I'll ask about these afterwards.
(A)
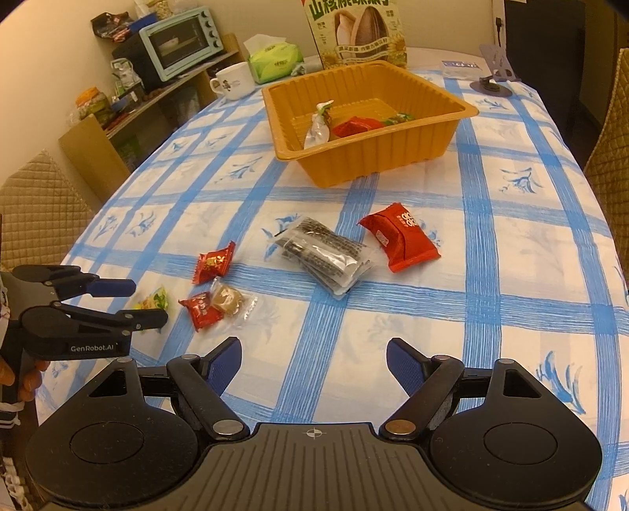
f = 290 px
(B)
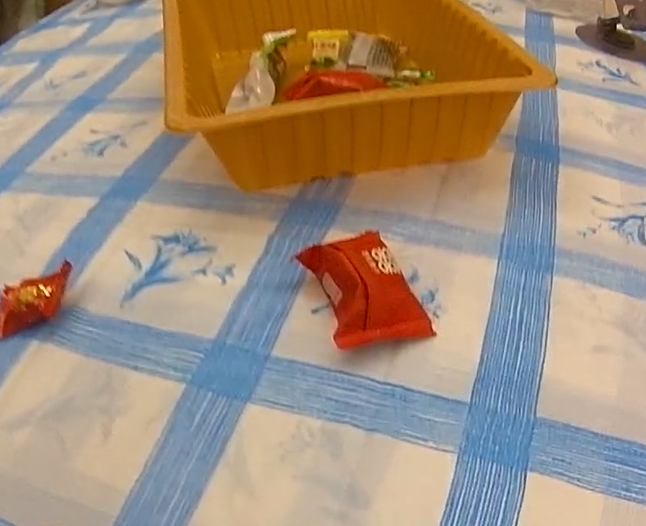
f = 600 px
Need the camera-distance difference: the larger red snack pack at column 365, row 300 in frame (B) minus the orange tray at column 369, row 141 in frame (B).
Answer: about -8.2 cm
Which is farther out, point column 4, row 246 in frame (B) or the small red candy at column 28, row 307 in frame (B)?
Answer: point column 4, row 246 in frame (B)
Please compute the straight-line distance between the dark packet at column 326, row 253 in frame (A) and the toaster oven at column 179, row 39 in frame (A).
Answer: about 144.4 cm
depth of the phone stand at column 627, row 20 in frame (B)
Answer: about 48.6 cm
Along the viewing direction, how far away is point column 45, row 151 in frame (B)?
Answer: about 42.8 cm
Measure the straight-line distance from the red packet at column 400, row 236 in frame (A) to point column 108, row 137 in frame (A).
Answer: about 102.5 cm
